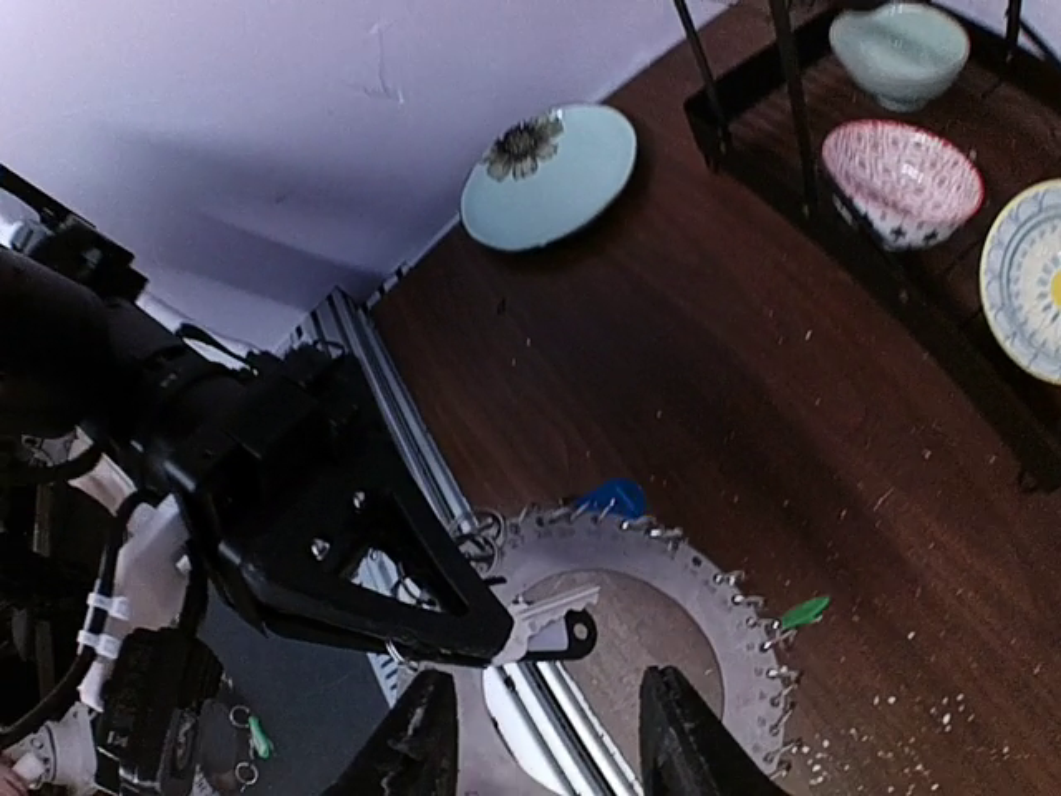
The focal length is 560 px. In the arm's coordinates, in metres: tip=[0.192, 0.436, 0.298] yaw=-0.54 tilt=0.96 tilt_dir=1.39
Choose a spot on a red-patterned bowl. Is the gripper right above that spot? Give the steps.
Red-patterned bowl: pixel (904, 174)
Going straight down, the gripper lands at: (744, 656)
Offset right in the image ~ 0.189 m
Offset up in the image ~ 0.302 m
Image right, in the arm's axes = (cos(yaw), sin(yaw)) = (cos(-0.54), sin(-0.54)) = (0.858, -0.514)
Image up, in the arm's axes = (-sin(yaw), cos(yaw)) = (0.514, 0.858)
Move = offset right * image right + offset up * image up = 0.189 * (0.858, -0.514) + 0.302 * (0.514, 0.858) = (0.317, 0.162) m
Target = tip + move = (0.192, 0.436) + (0.317, 0.162) = (0.509, 0.598) m
Distance to move = sqrt(0.317**2 + 0.162**2) = 0.356 m
Lined up (within 0.02 m)? 0.356 >= 0.02, so no
